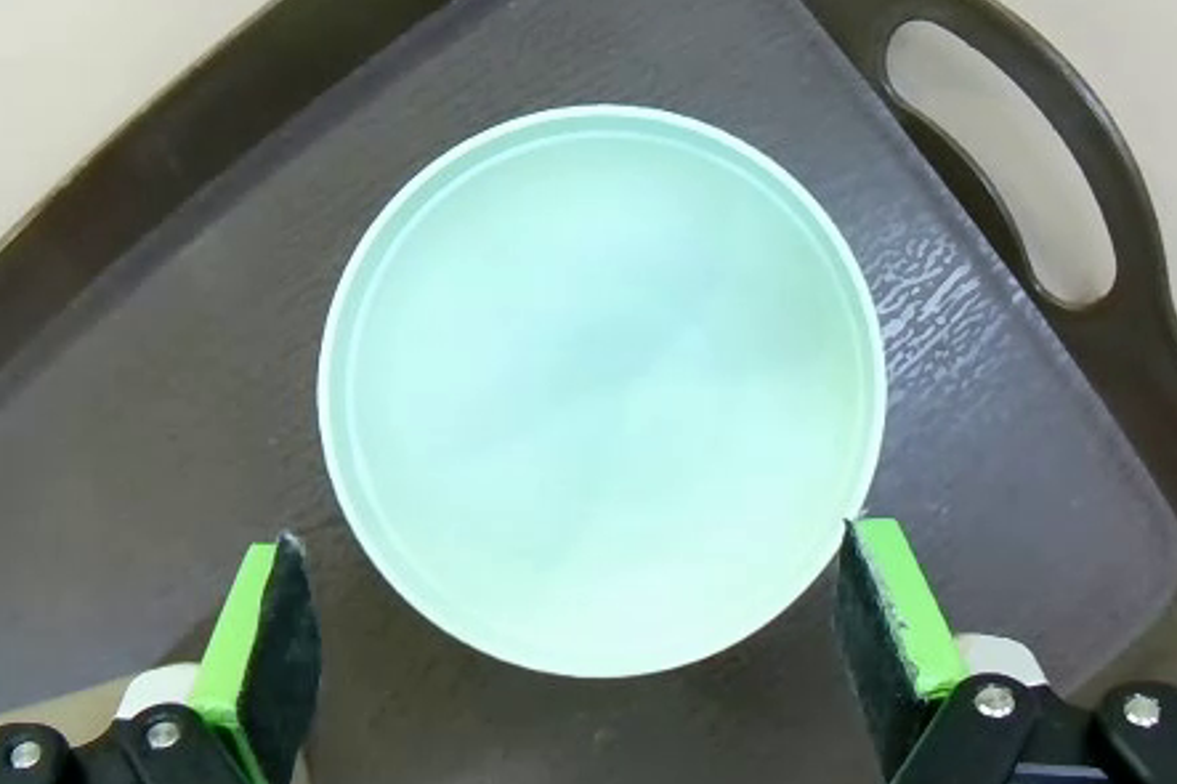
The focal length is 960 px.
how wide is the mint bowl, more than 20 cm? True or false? false
